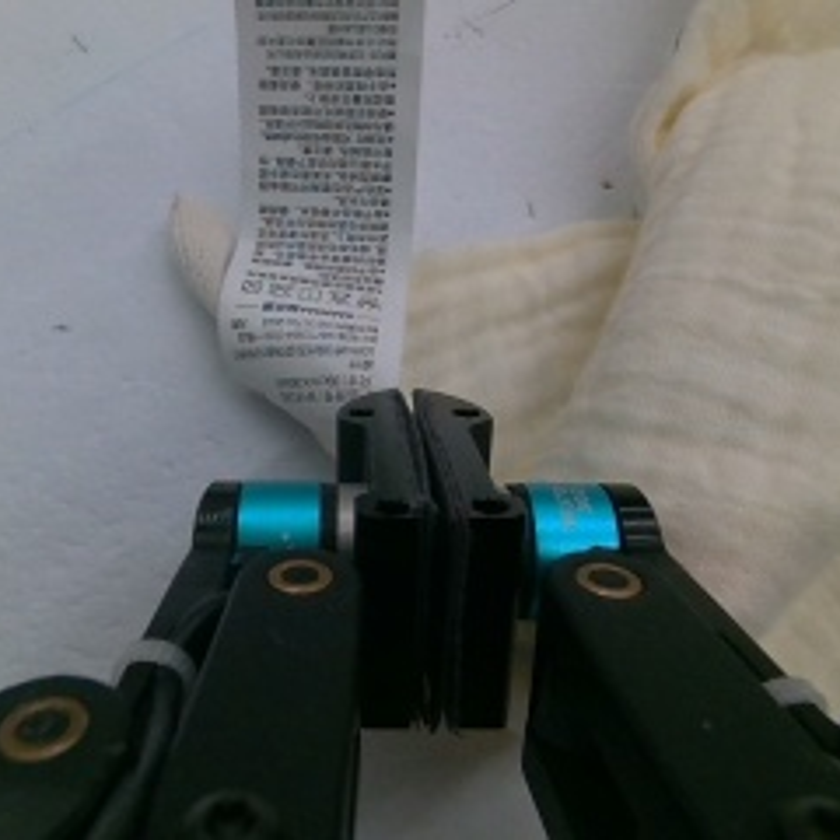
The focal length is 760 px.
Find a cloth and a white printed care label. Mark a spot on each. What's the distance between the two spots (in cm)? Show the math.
Cloth: at (782, 351), depth ≈ 9.7 cm
White printed care label: at (299, 75), depth ≈ 10.1 cm
Gap in the image plane ≈ 7.3 cm
Depth gap = 10.1 − 9.7 = 0.4 cm
Total distance = √(gap in the image plane² + depth gap²) = √(7.3² + 0.4²) = 7.3 cm
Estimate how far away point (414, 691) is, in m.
0.080
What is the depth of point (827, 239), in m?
0.106
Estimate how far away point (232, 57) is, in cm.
15.5
